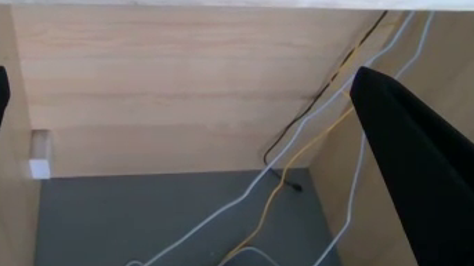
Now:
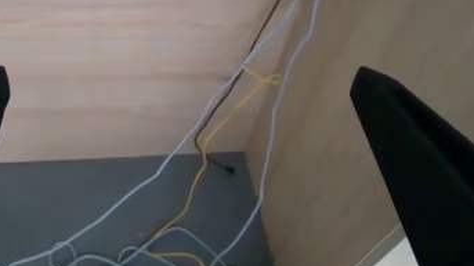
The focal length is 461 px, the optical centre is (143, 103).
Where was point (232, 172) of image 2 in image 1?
[300, 190]
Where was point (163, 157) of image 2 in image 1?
[229, 173]
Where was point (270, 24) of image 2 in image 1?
[365, 43]
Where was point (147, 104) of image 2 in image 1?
[222, 121]
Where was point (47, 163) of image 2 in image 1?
[111, 179]
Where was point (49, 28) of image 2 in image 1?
[139, 45]
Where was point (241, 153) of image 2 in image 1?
[305, 170]
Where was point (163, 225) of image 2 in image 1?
[235, 245]
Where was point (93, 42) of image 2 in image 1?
[181, 59]
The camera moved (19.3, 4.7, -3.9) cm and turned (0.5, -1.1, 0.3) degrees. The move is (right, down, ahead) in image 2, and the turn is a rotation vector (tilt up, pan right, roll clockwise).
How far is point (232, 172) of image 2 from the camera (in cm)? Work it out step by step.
In image 1: (300, 190)
Lens distortion: small
With the camera's turn undone = (300, 190) rotated by (-0.5, 1.1, -0.3) degrees = (311, 194)
Parallax in x = 311 - 232 = 79 px
Pixels from centre = 311 - 143 = 168 px
Depth = (focal length · move right - pixels from centre · move ahead) / parallax = (461 · 19.3 - 168 · (-3.9)) / 79 = (8897.3 - (-655.2)) / 79 = 9552.5 / 79 = 120.9 cm
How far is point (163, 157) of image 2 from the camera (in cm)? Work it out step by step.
In image 1: (229, 173)
Lens distortion: small
With the camera's turn undone = (229, 173) rotated by (-0.5, 1.1, -0.3) degrees = (239, 177)
Parallax in x = 239 - 163 = 76 px
Pixels from centre = 239 - 143 = 96 px
Depth = (focal length · move right - pixels from centre · move ahead) / parallax = (461 · 19.3 - 96 · (-3.9)) / 76 = (8897.3 - (-374.4)) / 76 = 9271.7 / 76 = 122.0 cm
